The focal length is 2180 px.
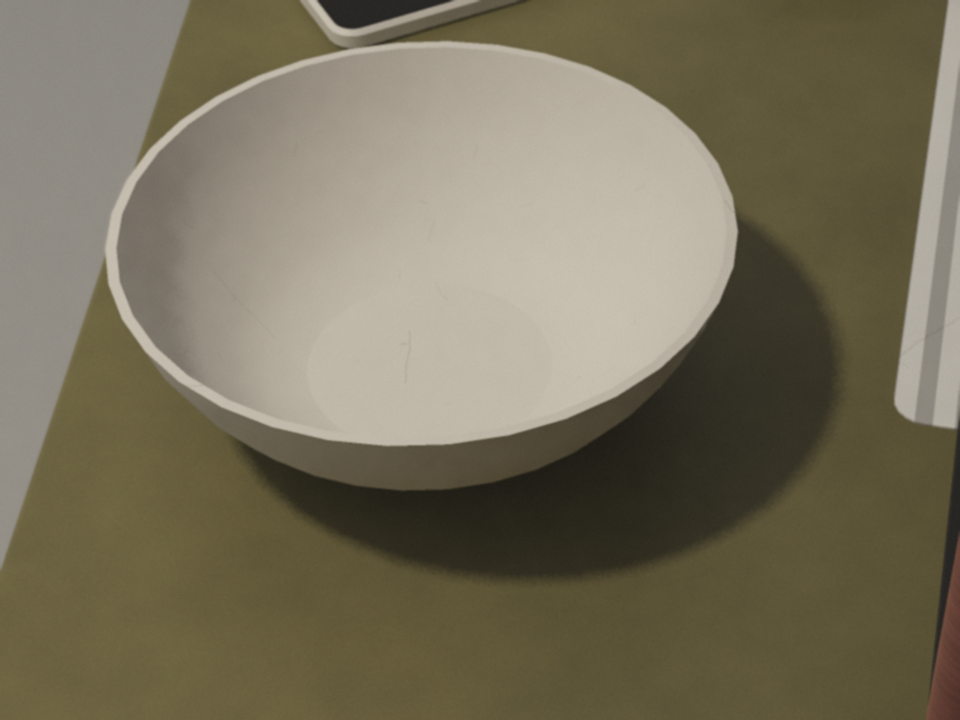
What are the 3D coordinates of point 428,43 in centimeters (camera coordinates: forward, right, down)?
(67.7, -1.6, -9.8)

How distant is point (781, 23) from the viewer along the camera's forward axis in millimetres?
783

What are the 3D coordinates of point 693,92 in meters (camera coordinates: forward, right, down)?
(0.754, 0.074, -0.092)

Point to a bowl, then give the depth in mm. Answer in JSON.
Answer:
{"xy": [422, 260], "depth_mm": 683}

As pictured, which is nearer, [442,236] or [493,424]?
[493,424]

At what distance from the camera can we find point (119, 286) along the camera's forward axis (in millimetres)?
597

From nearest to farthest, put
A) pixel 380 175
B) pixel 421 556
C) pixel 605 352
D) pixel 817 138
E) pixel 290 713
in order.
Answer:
pixel 290 713 < pixel 421 556 < pixel 605 352 < pixel 380 175 < pixel 817 138

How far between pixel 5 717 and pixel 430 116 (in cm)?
23.3

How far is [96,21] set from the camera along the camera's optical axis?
2.179m

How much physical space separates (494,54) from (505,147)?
29 mm

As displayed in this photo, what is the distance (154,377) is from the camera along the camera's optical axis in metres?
0.656

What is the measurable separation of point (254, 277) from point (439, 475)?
125 millimetres

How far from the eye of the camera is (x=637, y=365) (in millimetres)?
625

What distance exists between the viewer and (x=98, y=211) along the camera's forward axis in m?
1.958

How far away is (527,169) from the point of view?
2.232 ft

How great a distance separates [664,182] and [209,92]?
0.627 feet

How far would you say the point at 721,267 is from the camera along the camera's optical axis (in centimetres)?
59.6
